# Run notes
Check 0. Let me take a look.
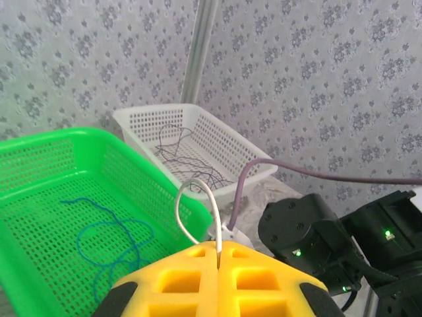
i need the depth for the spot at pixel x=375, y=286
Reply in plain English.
About 240 millimetres from the camera.
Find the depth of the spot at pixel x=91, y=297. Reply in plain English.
I'd say 359 millimetres.
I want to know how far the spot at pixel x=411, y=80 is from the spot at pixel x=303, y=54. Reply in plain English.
roughly 249 millimetres
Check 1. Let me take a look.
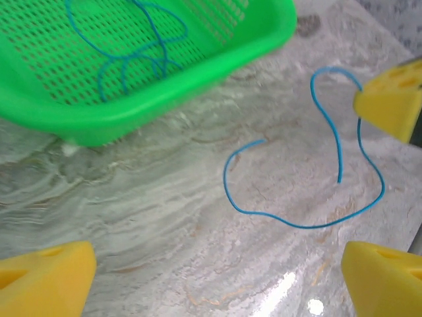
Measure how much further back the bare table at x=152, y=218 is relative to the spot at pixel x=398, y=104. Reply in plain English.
Something like 64 millimetres.
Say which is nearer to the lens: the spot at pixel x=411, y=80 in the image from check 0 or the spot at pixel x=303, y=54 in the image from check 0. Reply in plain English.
The spot at pixel x=411, y=80 in the image from check 0, by the look of it.
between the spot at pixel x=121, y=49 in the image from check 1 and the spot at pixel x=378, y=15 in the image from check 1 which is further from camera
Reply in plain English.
The farther one is the spot at pixel x=378, y=15 in the image from check 1.
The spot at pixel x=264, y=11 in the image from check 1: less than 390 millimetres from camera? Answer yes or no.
Yes
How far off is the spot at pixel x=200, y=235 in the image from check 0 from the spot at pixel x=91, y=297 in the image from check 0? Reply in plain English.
approx 173 millimetres
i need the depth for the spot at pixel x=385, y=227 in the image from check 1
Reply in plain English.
I'd estimate 288 millimetres.
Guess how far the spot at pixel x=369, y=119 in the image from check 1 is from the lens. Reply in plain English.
It's 168 millimetres away.
